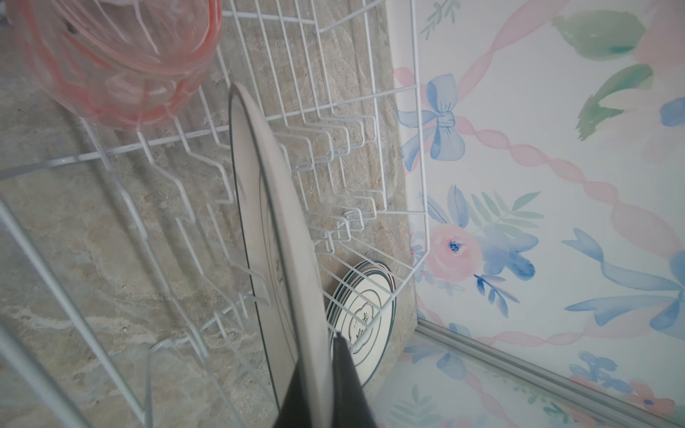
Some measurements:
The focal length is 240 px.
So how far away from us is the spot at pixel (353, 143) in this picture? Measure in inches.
approx. 14.7 inches
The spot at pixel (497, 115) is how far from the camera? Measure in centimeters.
approx. 38.8 centimeters
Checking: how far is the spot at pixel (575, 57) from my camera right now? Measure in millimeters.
approx. 313 millimeters
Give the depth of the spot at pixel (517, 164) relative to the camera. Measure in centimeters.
approx. 39.8 centimeters
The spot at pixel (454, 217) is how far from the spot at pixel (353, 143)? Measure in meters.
approx. 0.287 meters
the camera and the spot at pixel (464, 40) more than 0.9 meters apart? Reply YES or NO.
NO
